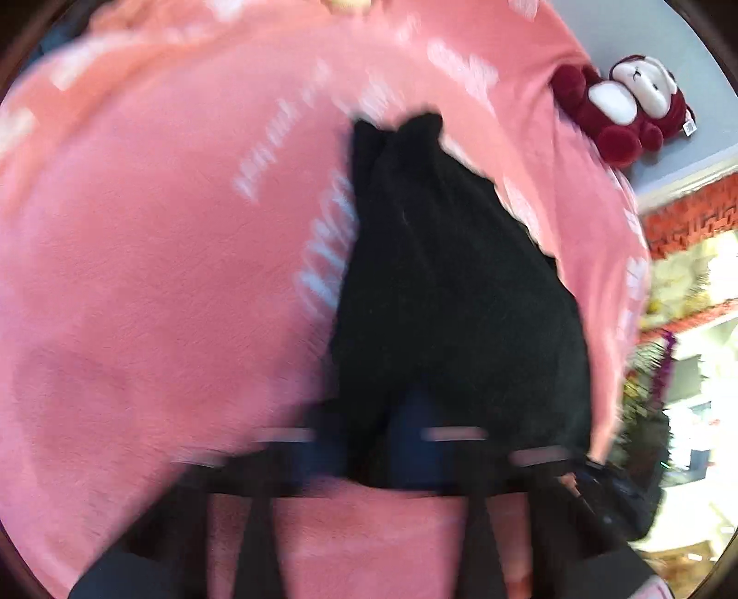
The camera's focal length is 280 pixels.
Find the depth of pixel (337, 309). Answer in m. 0.142
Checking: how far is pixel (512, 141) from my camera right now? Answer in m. 0.513
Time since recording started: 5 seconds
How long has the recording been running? The recording has been running for 5 seconds.
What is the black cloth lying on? The black cloth is lying on a pink blanket.
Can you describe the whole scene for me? A piece of black cloth lies on a pink blanket with pale patterns and lettering. A dark red and white stuffed toy sits near the upper right, and the dark, blurry parts of a gripper reach in from the bottom. Along the right side there is a brightly lit background with some red brick-like trim.
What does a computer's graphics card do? A graphics card processes and produces the images shown on the computer's display.
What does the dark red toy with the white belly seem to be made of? Soft, plush fabric
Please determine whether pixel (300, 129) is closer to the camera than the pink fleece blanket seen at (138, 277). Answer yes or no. No.
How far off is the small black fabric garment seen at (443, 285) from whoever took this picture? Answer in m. 0.152
